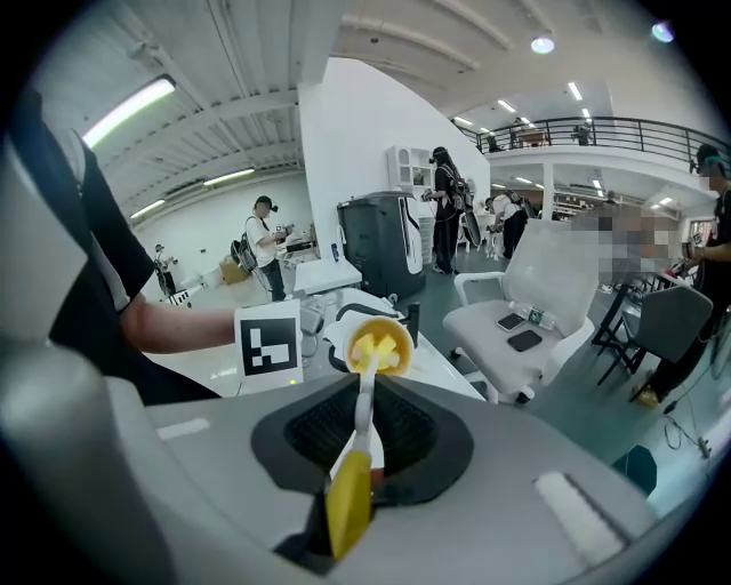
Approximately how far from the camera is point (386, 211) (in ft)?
4.510

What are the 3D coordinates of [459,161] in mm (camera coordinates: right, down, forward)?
(1801, -2523, 2691)

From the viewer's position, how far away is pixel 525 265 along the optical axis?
66.1 cm

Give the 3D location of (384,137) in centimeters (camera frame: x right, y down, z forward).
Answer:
(25.3, -236.7, 215.9)

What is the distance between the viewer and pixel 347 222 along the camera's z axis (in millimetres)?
1595

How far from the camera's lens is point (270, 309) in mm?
143

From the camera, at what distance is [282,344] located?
5.88 inches

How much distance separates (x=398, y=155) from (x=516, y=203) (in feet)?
7.238

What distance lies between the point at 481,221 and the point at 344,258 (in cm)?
327.7

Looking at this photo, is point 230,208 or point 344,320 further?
point 230,208

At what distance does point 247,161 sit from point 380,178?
3.005 meters

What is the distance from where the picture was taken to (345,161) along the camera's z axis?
2050mm

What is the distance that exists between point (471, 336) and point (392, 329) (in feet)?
1.880

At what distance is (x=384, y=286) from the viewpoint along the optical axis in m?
1.589

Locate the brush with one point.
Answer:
[360, 424]

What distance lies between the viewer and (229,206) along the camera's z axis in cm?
329.4

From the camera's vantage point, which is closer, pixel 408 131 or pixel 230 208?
pixel 408 131

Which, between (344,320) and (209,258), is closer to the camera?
(344,320)
